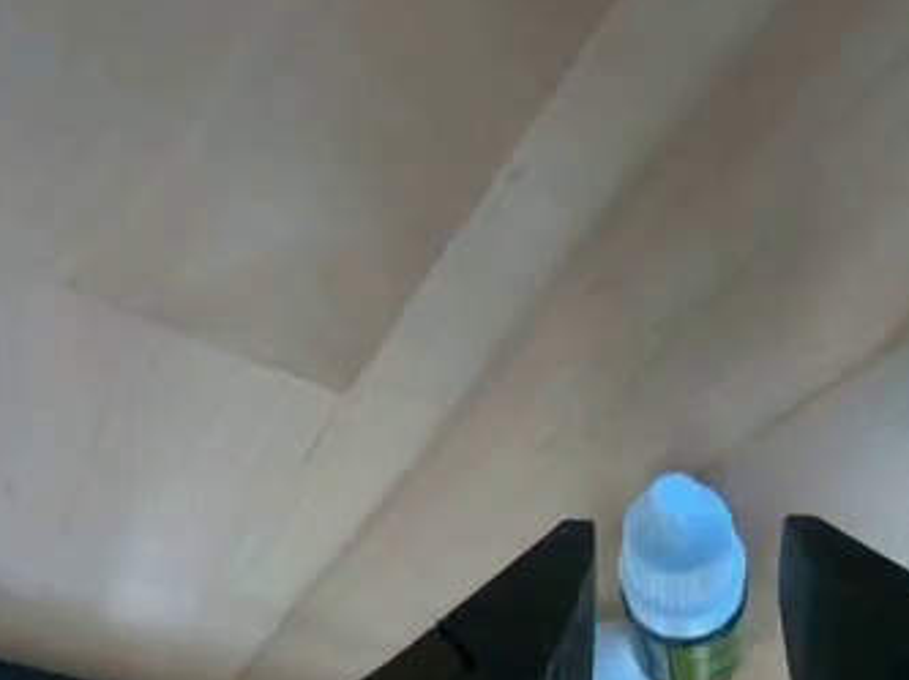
How wide should I open the fingers to get around the white ribbed cap at (x=683, y=561)? In millimeters, please. No need to be exact. Don't use digits. -> sixteen millimetres
Give me the range from the camera to the white ribbed cap at (x=683, y=561). In millimeters, please. No need to be exact. Don't use digits. -> one hundred twelve millimetres
